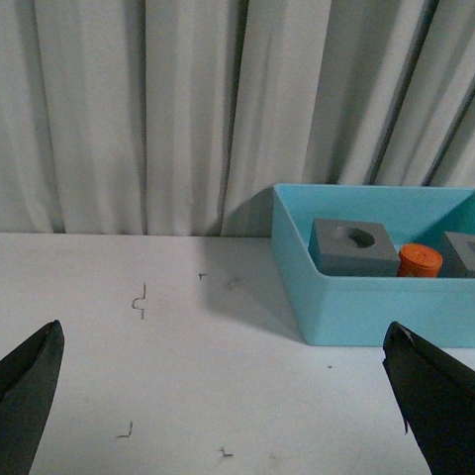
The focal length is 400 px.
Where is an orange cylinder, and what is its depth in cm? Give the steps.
Pixel: (421, 261)
Edge pixels: (401, 260), (442, 260)
Span in the image = 442 - 401 = 41 px
Physical span ~ 4.6 cm
Depth = focal length * physical span / span in the image = 400 * 4.6 / 41 = 44.9 cm
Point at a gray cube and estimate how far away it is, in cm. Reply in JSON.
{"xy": [345, 247], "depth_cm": 47.6}
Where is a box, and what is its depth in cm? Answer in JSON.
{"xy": [339, 311], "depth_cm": 41.5}
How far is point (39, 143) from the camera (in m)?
0.57
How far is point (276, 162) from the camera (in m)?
0.58
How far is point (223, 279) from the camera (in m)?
0.56
